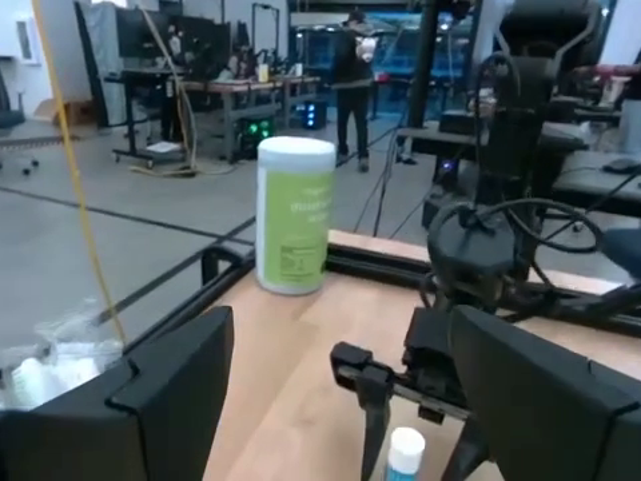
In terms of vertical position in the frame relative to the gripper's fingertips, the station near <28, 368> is further down.
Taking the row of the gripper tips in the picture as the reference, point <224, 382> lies below it.
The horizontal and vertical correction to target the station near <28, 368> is 0.138 m left and 0.068 m down.
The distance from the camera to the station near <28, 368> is 0.202 m.
